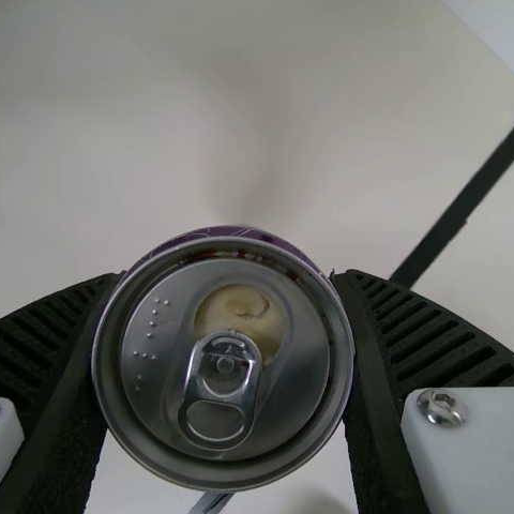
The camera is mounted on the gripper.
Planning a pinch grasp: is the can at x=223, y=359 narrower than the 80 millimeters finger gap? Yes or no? Yes
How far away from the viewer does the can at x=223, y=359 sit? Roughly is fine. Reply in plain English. Looking through the camera, the can at x=223, y=359 is about 3 inches away.
